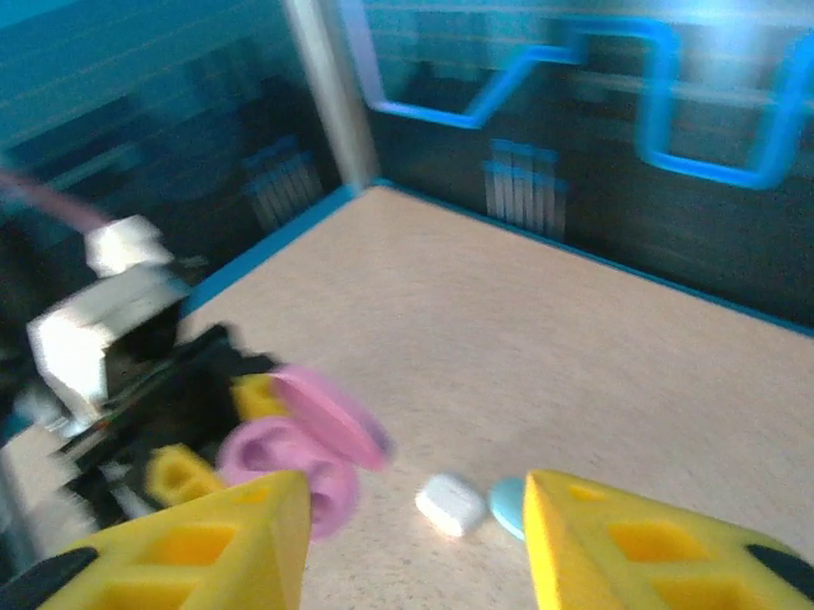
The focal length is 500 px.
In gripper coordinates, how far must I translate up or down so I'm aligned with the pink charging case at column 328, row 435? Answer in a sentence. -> The TCP, moving up or down in the gripper frame to center on the pink charging case at column 328, row 435, needs to go 0.065m down.
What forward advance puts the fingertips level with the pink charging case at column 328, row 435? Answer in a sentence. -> Depth-wise, along the approach, the pink charging case lies in front of the fingers by 0.093m.
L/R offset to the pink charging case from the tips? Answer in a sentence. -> The side-to-side move that centers the gripper on the pink charging case is 0.035m left.
